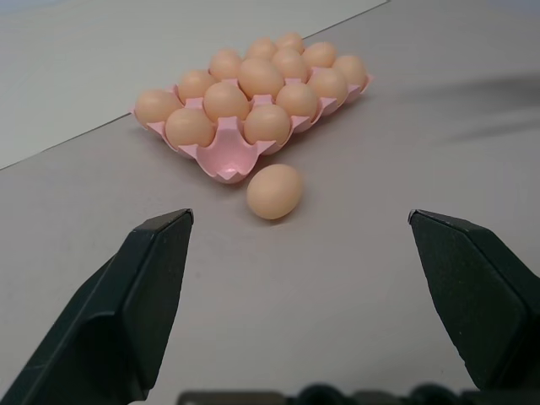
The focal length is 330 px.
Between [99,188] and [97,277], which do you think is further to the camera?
[99,188]

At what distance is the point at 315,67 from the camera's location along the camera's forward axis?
359mm

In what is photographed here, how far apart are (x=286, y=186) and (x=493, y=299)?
17.9 cm

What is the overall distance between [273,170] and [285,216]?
0.037 metres

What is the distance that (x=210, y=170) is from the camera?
0.265 m

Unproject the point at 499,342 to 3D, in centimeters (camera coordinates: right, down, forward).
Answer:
(4.5, 2.7, 6.5)

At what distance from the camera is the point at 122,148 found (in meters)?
0.308

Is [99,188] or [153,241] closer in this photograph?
[153,241]

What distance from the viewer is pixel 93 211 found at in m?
0.255

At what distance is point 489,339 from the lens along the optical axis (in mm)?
67

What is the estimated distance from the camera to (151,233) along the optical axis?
7.5cm

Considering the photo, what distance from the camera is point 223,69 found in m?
0.335

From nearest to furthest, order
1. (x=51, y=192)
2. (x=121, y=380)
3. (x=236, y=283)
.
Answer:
(x=121, y=380)
(x=236, y=283)
(x=51, y=192)

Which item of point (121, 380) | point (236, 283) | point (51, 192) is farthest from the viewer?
point (51, 192)

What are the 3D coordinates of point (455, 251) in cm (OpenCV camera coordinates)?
(4.5, 1.1, 8.0)

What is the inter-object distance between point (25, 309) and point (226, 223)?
0.138 metres

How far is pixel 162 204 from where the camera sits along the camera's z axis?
0.855ft

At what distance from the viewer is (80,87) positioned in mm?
383

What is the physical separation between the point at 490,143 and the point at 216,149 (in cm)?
27.1

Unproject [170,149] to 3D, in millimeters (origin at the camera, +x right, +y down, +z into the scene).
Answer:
(-93, -51, 308)

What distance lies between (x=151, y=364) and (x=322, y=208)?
8.14 inches

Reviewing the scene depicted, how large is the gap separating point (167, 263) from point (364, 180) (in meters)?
0.237

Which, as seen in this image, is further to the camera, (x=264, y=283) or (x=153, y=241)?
(x=264, y=283)
